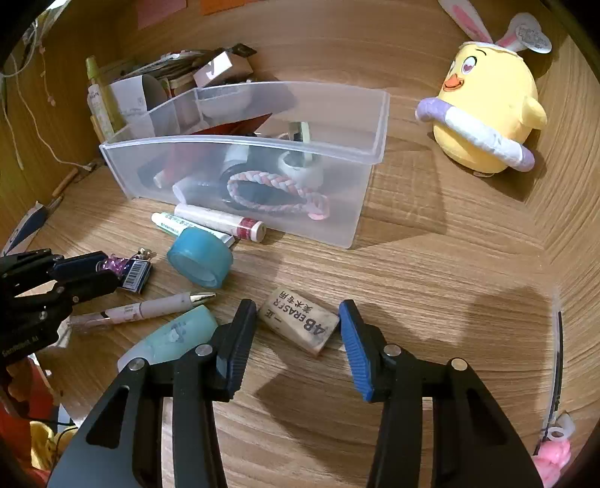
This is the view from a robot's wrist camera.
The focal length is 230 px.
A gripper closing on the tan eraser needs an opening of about 0.024 m.
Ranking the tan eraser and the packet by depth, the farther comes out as the packet.
